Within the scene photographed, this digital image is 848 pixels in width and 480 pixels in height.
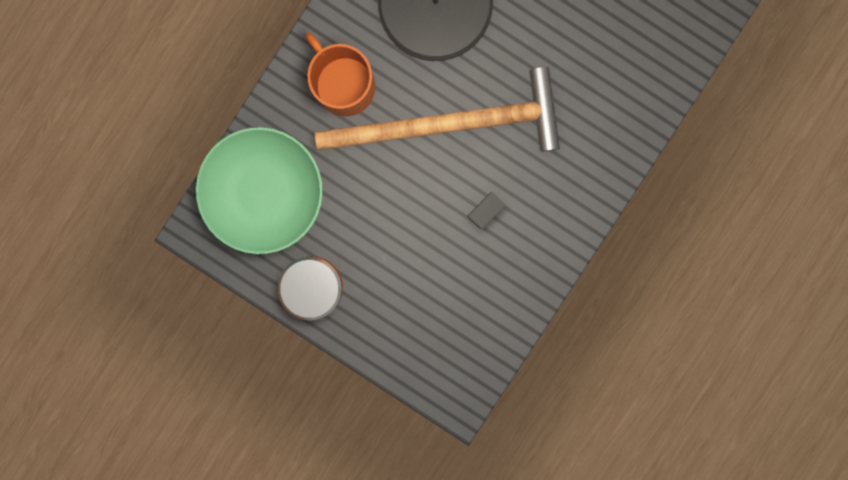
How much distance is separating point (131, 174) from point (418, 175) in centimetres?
109.1

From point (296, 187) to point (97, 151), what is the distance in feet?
3.440

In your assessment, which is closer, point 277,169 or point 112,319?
point 277,169

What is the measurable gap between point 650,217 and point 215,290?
39.07 inches

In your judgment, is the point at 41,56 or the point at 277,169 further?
the point at 41,56

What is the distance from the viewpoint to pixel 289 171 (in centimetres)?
134.5

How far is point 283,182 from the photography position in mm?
1346

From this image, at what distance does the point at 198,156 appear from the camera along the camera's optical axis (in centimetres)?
222.3

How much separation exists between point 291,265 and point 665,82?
0.564 meters

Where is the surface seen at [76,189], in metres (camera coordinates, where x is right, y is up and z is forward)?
(-0.781, 0.113, 2.224)

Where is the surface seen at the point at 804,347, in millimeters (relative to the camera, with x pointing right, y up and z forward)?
(858, -242, 2232)

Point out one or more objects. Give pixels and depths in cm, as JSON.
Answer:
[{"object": "mug", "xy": [340, 78], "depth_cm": 134.3}, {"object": "bowl", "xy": [259, 190], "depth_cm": 134.6}]

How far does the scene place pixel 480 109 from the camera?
133.1 centimetres

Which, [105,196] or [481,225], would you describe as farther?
[105,196]

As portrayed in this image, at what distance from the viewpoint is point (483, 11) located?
52.27 inches

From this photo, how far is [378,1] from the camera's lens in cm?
133.1

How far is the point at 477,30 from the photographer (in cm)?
132.8

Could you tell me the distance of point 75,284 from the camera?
222.8cm
